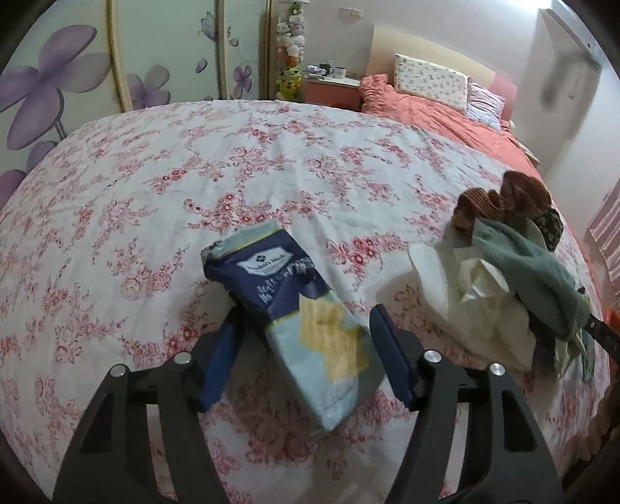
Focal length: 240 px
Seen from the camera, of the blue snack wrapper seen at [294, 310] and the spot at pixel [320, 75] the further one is the spot at pixel [320, 75].
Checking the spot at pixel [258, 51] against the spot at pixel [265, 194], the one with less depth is the spot at pixel [265, 194].
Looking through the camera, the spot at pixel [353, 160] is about 0.22 metres away.
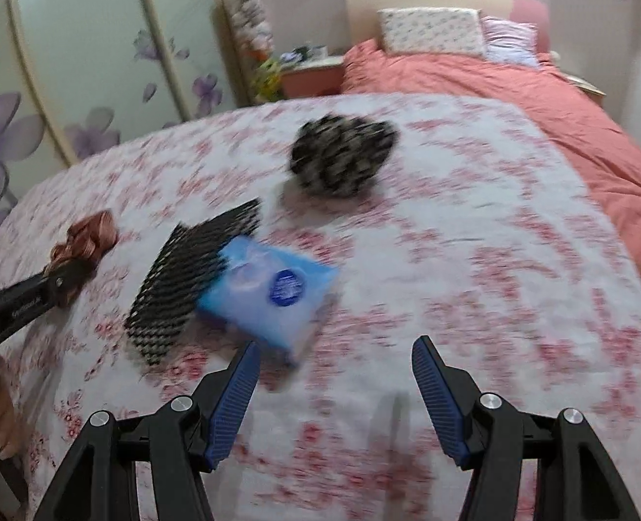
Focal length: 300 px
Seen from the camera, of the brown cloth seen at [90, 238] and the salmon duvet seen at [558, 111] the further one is the salmon duvet.
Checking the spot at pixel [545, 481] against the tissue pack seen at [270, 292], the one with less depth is the spot at pixel [545, 481].
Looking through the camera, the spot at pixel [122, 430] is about 0.06 metres away.
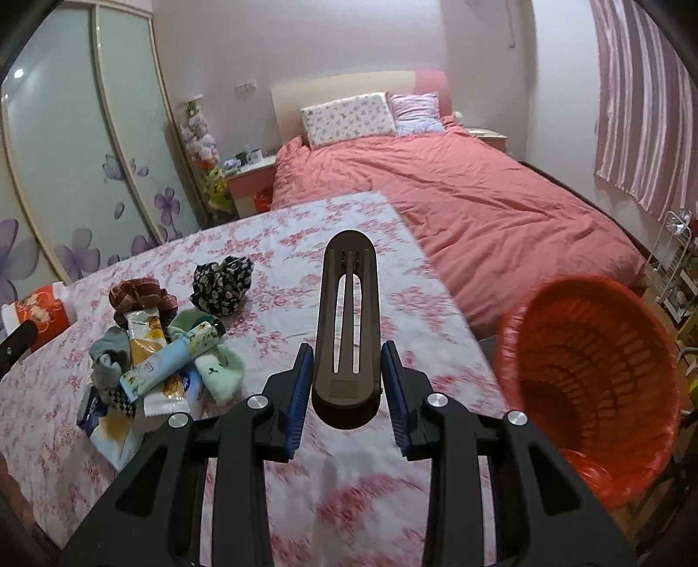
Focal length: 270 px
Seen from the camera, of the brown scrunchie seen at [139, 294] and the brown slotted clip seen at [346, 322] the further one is the brown scrunchie.
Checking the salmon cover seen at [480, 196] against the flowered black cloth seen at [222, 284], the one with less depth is the flowered black cloth.
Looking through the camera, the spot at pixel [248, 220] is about 0.44 metres away.
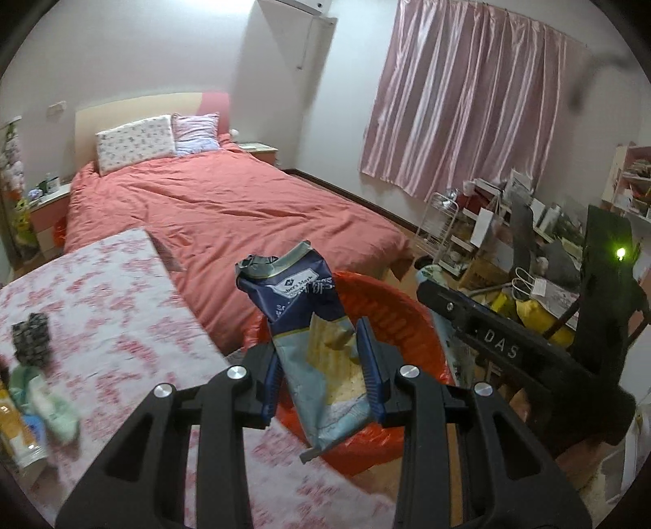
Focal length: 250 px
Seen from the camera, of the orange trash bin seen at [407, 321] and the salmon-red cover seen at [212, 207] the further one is the salmon-red cover.
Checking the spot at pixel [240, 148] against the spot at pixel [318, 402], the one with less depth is the spot at pixel [318, 402].
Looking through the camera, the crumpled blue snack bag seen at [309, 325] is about 0.11 metres away.
